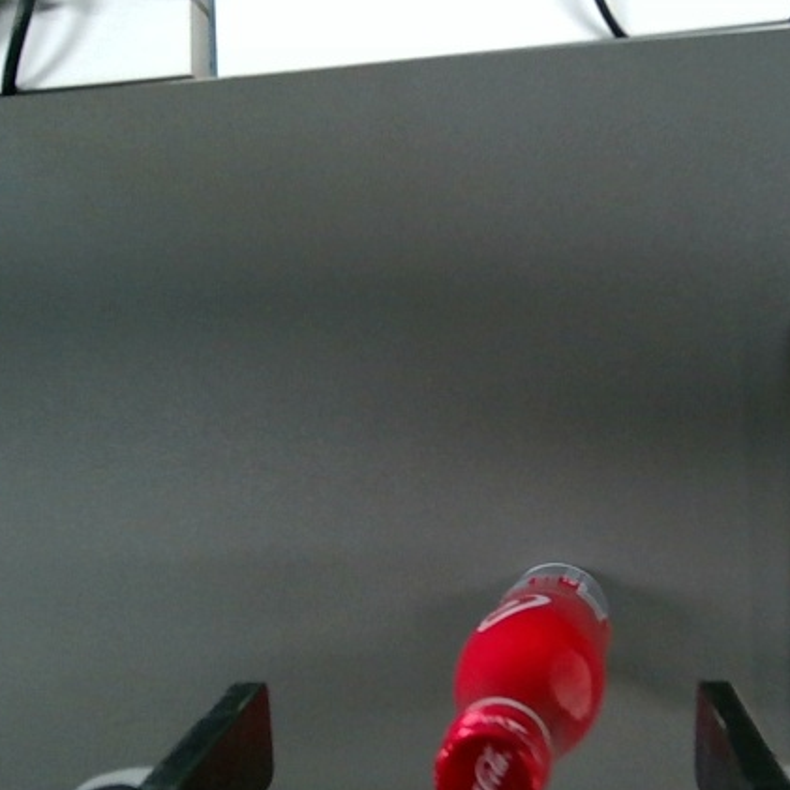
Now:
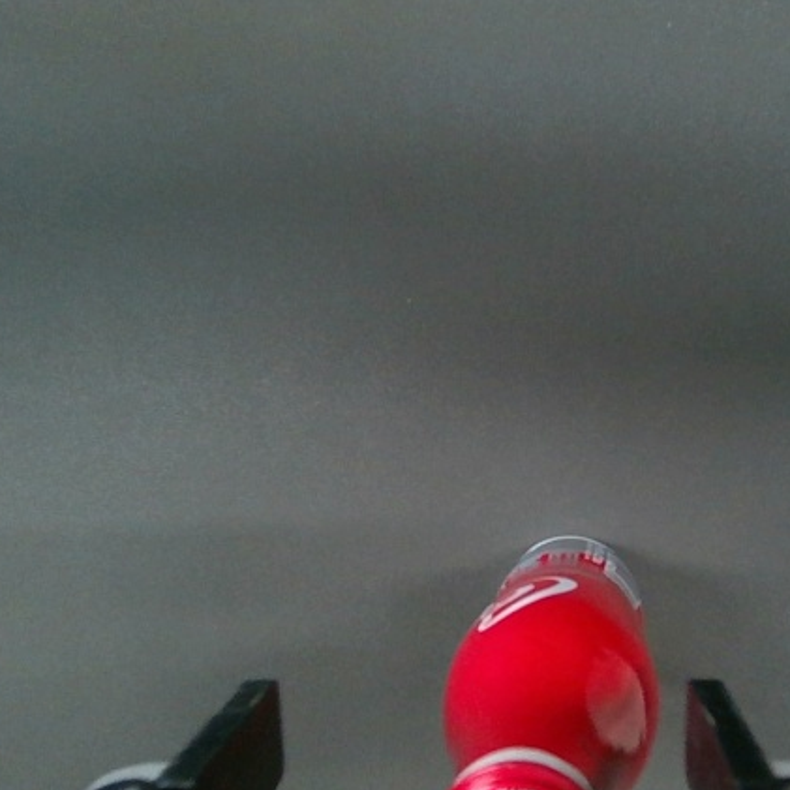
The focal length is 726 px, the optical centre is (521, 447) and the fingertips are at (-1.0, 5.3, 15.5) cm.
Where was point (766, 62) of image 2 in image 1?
[706, 195]
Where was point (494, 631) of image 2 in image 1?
[488, 632]
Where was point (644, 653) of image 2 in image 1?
[599, 652]
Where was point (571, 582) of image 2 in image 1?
[545, 598]
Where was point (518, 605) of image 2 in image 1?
[506, 614]
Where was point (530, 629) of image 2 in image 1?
[512, 631]
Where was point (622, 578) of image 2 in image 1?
[591, 596]
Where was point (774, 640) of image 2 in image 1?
[715, 646]
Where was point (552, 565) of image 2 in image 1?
[537, 586]
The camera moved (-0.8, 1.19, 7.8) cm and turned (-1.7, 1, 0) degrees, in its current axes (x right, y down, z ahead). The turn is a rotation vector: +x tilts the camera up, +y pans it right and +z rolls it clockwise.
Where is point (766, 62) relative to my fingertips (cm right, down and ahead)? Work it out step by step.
In image 1: (706, 195)
Lens distortion: small
With the camera's turn undone = (706, 195) rotated by (1.7, -1, 0) degrees = (694, 172)
Shift in y = 172 - 62 = 110 px
Pixels from centre = 172 - 447 = -275 px
Depth = (focal length × move down - pixels from centre × move ahead) / shift = (726 × 1.19 - (-275) × 7.8) / 110 = (863.94 - (-2145)) / 110 = 3008.94 / 110 = 27.4 cm
Right of the camera ≈ 9.3 cm
Down from the camera ≈ -14.8 cm
From the fingertips = (right, down, depth) - fingertips = (9.3, -14.8, 27.4) - (-1.0, 5.3, 15.5) = (10.3, -20.1, 11.9) cm
Is that point where the fingertips would close? no
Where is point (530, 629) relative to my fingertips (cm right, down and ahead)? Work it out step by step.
In image 1: (512, 631)
Lens distortion: small, but the parallax is too slight for a reliable depth
Depth by eye ≈ 16.1 cm
Right of the camera = (x - centre x) × depth / focal length = (530 - 521) × 16.1 / 726 = 0.2 cm
Down from the camera = (y - centre y) × depth / focal length = (629 - 447) × 16.1 / 726 = 4.0 cm
From the fingertips = (right, down, depth) - fingertips = (0.2, 4.0, 16.1) - (-1.0, 5.3, 15.5) = (1.2, -1.3, 0.6) cm
Is that point where the fingertips would close? maybe
